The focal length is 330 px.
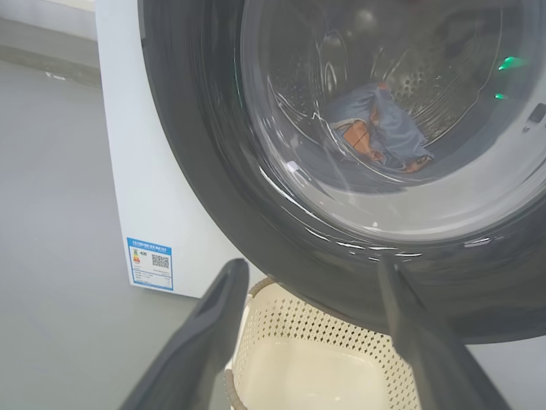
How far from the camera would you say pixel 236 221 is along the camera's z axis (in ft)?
1.31

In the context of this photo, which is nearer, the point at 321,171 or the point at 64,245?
the point at 321,171

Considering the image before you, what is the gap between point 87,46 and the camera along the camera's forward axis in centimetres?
124.1

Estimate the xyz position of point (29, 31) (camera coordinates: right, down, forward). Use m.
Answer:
(-0.818, -0.588, 1.239)

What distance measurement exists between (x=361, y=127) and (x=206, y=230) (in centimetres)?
26.4

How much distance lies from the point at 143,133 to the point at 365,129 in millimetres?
279

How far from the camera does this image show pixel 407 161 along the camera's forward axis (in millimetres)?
421

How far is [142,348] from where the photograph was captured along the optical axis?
521 millimetres

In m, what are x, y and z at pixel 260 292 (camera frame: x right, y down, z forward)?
(-0.016, 0.131, 0.483)

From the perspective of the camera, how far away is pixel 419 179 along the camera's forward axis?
16.63 inches

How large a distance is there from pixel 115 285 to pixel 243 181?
36.8 cm

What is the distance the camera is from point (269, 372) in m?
0.52

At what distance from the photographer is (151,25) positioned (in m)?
0.32

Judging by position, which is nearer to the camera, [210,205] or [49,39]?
[210,205]

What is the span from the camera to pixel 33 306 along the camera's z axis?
1.818ft

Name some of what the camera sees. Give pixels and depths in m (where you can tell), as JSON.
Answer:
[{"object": "cream basket", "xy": [309, 388], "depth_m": 0.504}, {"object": "door glass", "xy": [379, 134]}]

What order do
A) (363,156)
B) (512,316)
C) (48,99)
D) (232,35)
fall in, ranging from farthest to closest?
(48,99)
(363,156)
(232,35)
(512,316)

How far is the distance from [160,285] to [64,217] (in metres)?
0.30
